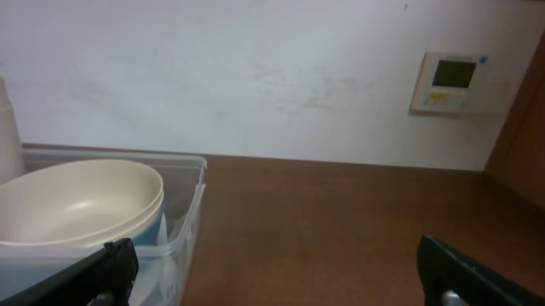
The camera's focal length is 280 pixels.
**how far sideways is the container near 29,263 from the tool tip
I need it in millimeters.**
191 left

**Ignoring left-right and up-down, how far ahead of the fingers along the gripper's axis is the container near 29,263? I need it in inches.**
3.5

